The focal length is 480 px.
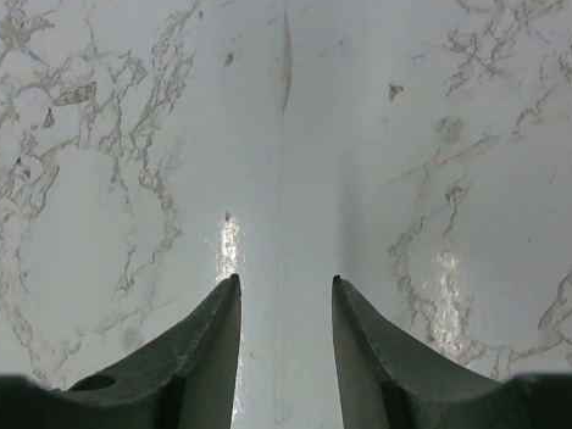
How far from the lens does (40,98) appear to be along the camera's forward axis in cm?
26.0

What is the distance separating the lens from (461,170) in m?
0.224

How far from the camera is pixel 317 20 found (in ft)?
0.771

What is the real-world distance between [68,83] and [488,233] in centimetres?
22.9

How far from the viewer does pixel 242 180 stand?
242 mm

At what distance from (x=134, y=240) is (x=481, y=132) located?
182 mm

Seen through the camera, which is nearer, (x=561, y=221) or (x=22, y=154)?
(x=561, y=221)

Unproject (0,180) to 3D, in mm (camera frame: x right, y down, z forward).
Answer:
(-159, -19, 265)

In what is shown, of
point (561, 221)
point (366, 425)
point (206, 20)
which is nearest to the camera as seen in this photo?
point (366, 425)

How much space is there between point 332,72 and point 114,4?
122 mm

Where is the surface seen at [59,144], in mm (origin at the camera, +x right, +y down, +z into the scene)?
(-123, -38, 259)

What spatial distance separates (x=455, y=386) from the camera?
0.070 metres

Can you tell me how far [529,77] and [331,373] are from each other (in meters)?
0.170

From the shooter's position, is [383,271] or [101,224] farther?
[101,224]

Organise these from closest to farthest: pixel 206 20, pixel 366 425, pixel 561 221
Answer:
1. pixel 366 425
2. pixel 561 221
3. pixel 206 20

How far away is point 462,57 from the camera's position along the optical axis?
224mm

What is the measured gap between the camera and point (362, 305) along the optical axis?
117 mm

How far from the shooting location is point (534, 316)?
8.64 inches

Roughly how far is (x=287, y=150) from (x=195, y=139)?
4.8 centimetres

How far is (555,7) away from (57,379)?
1.032 ft

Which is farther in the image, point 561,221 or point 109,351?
point 109,351

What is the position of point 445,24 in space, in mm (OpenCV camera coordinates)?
(76, -90, 225)

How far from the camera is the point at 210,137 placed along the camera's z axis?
0.245 m
